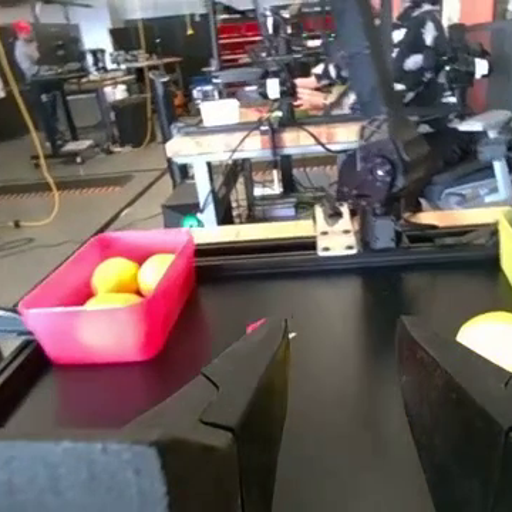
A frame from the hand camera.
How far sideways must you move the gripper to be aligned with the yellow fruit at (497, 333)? 0.141 metres right
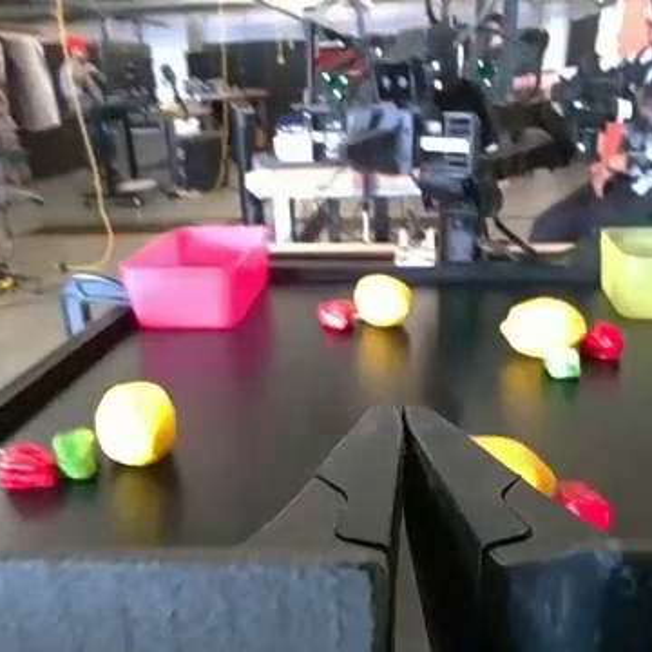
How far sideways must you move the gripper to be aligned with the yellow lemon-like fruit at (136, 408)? 0.152 metres left
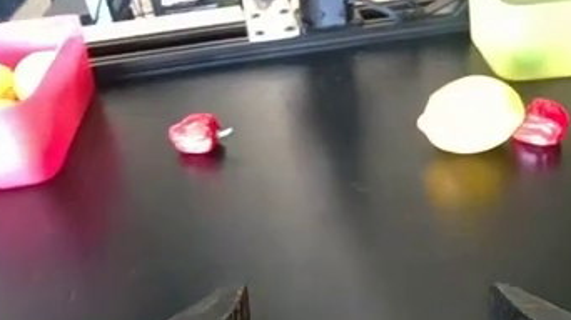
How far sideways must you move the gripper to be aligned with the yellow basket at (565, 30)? 0.178 metres right
